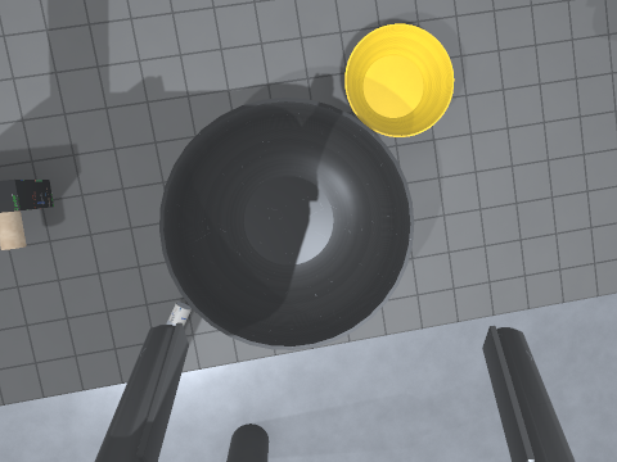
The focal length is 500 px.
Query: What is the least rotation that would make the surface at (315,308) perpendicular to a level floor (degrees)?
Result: Roughly 43°.
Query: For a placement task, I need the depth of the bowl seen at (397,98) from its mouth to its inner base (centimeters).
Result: Roughly 2.5 cm.
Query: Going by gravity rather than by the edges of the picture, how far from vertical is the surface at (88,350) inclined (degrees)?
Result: Roughly 90°.
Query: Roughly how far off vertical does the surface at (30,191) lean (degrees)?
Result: Roughly 0°.
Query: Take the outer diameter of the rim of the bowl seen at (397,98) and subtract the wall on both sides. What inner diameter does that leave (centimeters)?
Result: Roughly 8.8 cm.
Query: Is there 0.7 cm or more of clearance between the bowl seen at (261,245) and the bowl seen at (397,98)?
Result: Yes.
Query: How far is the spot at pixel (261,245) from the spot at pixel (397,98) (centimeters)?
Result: Roughly 17.5 cm.
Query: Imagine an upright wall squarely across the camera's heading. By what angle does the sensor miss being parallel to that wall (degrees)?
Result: Roughly 84°.
